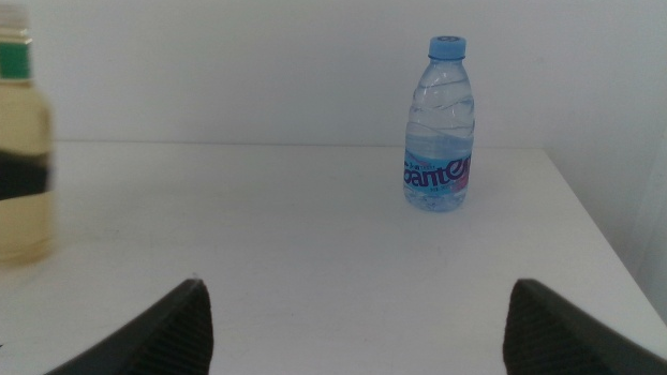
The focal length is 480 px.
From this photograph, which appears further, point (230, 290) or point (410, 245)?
point (410, 245)

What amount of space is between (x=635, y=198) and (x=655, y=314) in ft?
1.146

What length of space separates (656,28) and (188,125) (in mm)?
575

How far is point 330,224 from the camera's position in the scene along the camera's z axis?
0.475m

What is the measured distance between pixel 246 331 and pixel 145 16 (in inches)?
16.60

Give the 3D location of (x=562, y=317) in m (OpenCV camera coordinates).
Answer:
(0.044, 0.025, 0.094)

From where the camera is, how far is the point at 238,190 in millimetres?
540

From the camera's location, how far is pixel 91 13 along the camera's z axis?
0.587 metres

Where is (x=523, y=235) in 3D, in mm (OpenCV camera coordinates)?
(176, 44, 449)

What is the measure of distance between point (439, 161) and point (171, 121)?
14.94 inches

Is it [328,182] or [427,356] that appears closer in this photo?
[427,356]

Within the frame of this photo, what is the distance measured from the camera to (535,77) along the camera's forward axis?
58.0 centimetres

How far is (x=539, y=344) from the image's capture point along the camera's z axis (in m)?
0.101

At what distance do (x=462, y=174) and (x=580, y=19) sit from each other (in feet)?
0.799

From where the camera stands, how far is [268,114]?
2.081 ft

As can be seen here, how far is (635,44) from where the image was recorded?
0.551 metres

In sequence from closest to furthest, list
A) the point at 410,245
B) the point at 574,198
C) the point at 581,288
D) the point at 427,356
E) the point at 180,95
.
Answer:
1. the point at 427,356
2. the point at 581,288
3. the point at 410,245
4. the point at 574,198
5. the point at 180,95

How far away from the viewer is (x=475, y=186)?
21.24 inches

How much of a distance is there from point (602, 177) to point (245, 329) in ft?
1.688

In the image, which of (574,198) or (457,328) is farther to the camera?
(574,198)

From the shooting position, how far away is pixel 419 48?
575 mm

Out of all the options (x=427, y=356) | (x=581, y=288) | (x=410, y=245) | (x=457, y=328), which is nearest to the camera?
(x=427, y=356)

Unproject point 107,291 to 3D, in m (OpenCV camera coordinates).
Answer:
(-0.180, 0.083, 0.388)
